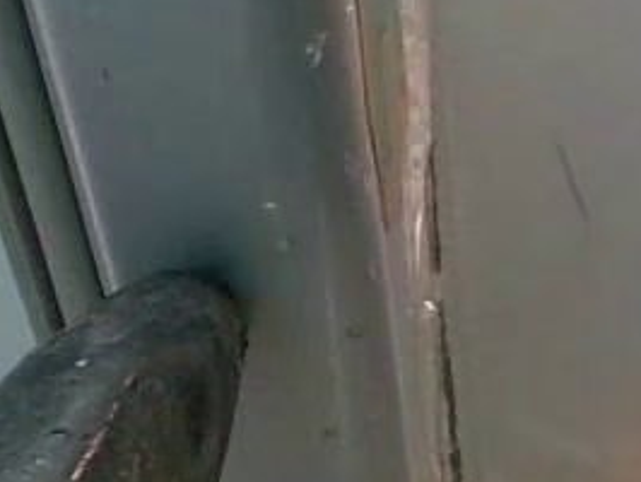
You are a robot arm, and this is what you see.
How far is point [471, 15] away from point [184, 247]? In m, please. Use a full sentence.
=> The segment joining point [471, 15] and point [184, 247] has a length of 0.469 m.
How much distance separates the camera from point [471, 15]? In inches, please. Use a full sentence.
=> Point [471, 15] appears at a camera distance of 21.5 in.
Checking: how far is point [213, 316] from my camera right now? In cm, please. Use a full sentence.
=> Point [213, 316] has a depth from the camera of 9.1 cm.
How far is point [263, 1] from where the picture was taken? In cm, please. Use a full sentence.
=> The distance from the camera to point [263, 1] is 9.2 cm.
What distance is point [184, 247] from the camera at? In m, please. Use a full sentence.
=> The range from the camera to point [184, 247] is 0.106 m.
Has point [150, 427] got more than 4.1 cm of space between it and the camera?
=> Yes.
